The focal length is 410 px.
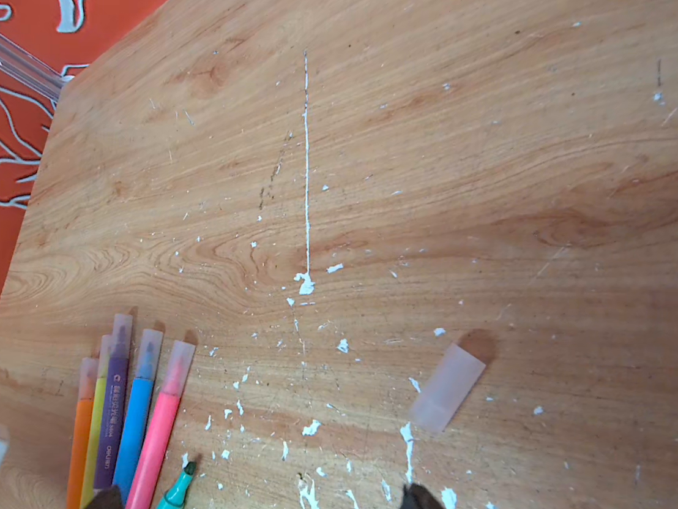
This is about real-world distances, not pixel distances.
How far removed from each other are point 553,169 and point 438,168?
0.051m

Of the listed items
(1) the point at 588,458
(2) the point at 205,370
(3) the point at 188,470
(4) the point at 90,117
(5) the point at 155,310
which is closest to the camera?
(1) the point at 588,458

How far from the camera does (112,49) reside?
55.7 centimetres

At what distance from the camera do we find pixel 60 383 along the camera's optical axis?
0.367 metres

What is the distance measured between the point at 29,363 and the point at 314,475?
40.4 centimetres

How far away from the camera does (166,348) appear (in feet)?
0.984

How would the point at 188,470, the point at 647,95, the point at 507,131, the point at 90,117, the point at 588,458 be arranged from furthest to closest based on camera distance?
the point at 90,117 > the point at 188,470 > the point at 507,131 > the point at 647,95 > the point at 588,458

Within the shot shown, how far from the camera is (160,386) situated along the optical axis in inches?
11.44

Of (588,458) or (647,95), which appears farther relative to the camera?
(647,95)

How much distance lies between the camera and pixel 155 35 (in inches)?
19.22

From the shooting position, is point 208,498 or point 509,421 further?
point 208,498

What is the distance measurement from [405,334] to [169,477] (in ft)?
0.607

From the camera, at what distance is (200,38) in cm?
42.1

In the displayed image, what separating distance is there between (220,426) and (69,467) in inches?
7.48

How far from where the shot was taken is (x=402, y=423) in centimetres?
19.7

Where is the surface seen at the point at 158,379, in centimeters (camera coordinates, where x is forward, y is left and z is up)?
(29.2, 13.8, -9.0)

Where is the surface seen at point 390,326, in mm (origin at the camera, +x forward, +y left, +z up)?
(215, -24, -34)

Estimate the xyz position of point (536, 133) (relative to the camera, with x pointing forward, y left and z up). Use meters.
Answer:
(0.211, -0.087, 0.051)

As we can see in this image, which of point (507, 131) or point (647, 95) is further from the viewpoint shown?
point (507, 131)

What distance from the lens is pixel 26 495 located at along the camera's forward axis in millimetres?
341

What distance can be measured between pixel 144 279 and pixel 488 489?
295mm

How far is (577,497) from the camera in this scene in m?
0.161

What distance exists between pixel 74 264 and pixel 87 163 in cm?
14.1
